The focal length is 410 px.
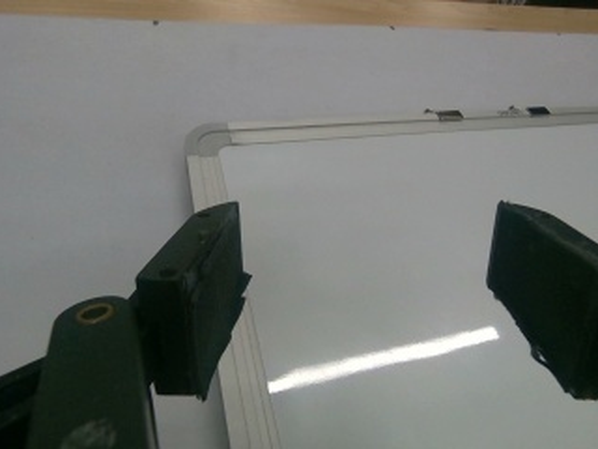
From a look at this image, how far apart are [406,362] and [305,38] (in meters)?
0.264

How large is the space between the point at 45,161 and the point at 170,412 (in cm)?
14.6

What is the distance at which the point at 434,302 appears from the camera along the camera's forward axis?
191mm

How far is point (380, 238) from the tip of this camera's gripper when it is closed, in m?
0.102

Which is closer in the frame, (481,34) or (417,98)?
(417,98)

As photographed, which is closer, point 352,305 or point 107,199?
point 352,305

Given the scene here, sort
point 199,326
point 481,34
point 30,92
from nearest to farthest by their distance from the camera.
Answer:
point 199,326 < point 30,92 < point 481,34

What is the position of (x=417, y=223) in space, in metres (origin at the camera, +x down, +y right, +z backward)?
(0.000, 0.065, -0.219)

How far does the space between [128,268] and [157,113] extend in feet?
0.353

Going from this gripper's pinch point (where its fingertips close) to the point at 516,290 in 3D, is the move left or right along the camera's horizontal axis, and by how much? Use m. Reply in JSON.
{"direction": "right", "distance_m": 0.034}

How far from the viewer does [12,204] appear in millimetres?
199

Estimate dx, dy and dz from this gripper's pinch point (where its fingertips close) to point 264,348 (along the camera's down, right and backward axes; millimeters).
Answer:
(49, -31, -57)

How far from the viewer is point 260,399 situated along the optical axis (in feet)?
0.504

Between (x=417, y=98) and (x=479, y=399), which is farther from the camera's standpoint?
(x=417, y=98)

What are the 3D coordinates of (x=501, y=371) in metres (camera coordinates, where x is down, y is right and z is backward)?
(0.066, 0.091, -0.175)

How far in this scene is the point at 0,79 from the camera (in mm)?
249

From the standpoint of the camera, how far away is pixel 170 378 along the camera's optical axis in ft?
0.248

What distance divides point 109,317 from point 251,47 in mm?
280

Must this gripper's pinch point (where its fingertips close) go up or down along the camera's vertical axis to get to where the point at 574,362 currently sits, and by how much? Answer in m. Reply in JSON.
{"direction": "down", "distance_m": 0.024}

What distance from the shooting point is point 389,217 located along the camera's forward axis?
0.219 m

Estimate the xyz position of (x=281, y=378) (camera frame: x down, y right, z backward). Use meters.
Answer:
(0.061, -0.007, -0.162)

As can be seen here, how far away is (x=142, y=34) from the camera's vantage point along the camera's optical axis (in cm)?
29.8

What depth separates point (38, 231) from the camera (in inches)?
7.57

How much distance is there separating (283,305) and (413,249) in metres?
0.076

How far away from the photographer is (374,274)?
19.6 cm

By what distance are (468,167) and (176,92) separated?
0.630 feet

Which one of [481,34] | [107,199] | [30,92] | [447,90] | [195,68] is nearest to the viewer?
[107,199]
